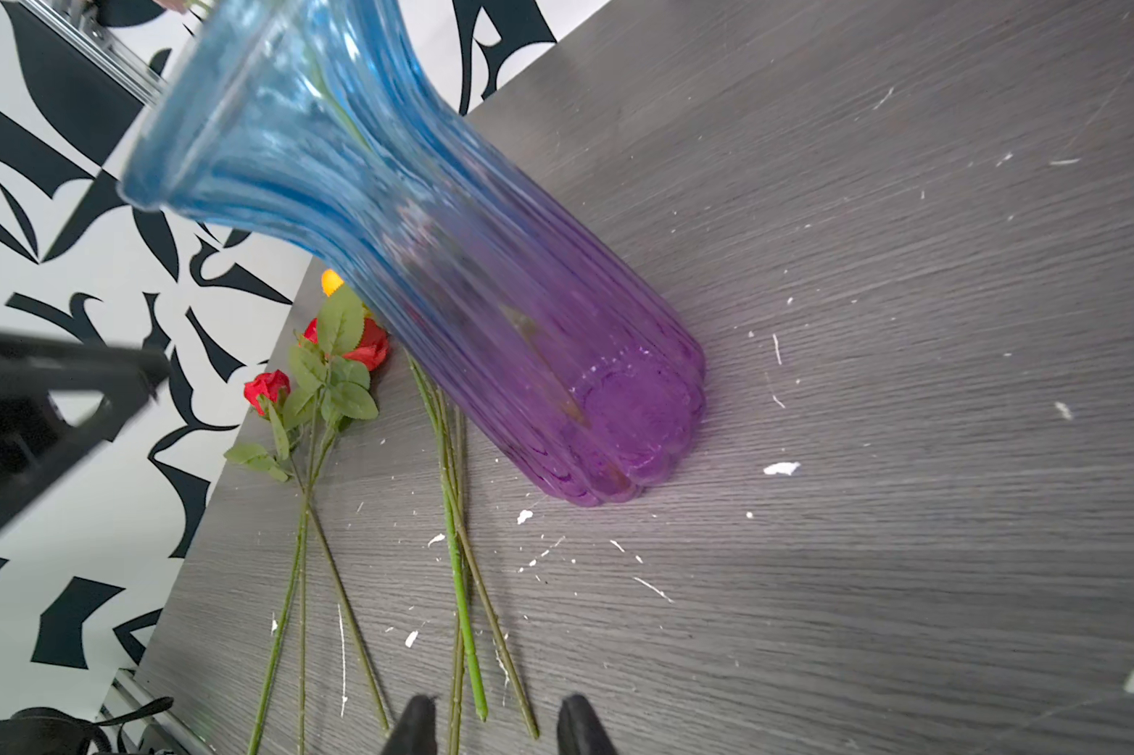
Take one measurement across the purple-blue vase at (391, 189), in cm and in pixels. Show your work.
Actual size ≈ 20.5 cm
Edge pixels: (192, 51), (703, 407)
Size in the image = √((703 − 192)² + (407 − 51)²) = 623 px
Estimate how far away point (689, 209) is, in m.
0.30
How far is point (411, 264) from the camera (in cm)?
15.7
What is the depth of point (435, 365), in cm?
18.5
